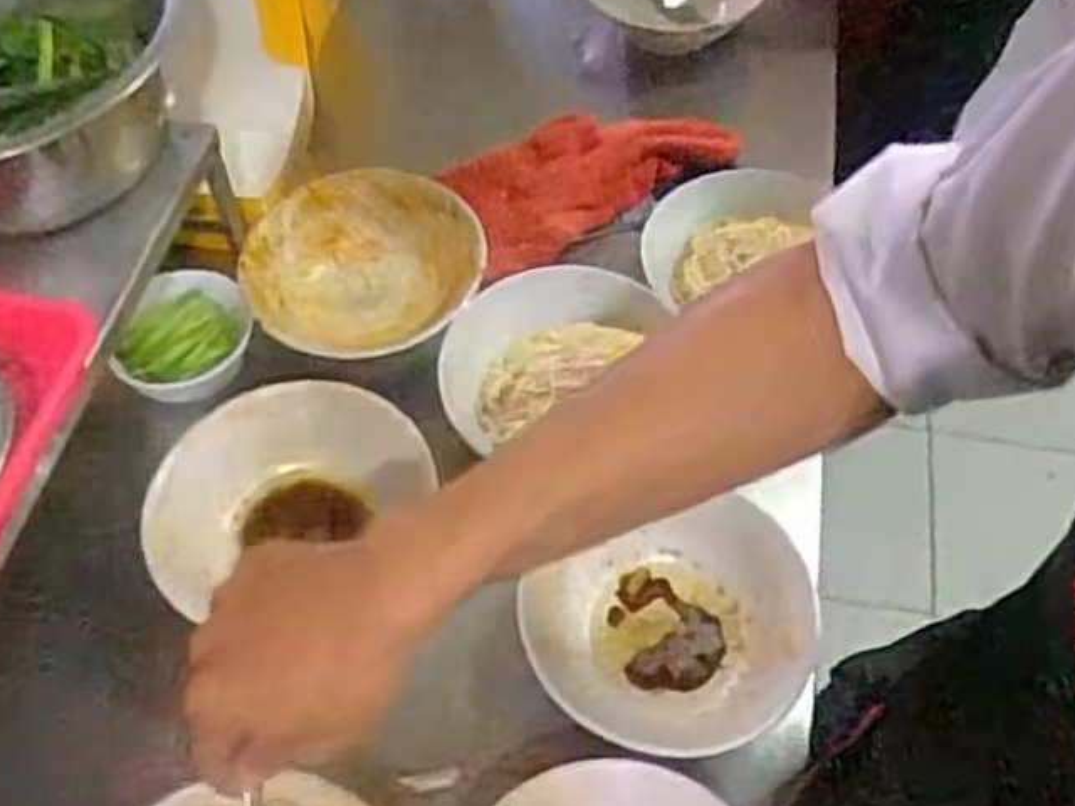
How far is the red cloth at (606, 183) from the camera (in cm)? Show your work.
Edges: (487, 252), (736, 136)
Actual size ≈ 20.5 cm
Size in pixels = √((736 − 487)² + (252 − 136)²) = 275 px
Focal length ≈ 1140 px
Distance = focal length × actual size ÷ size in pixels = 1140 × 20.5 ÷ 275 = 85.0 cm
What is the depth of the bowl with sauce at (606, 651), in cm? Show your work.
Edges: (540, 685), (812, 577)
Actual size ≈ 15.9 cm
Size in pixels = √((812 − 540)² + (685 − 577)²) = 293 px
Distance = focal length × actual size ÷ size in pixels = 1140 × 15.9 ÷ 293 = 61.9 cm
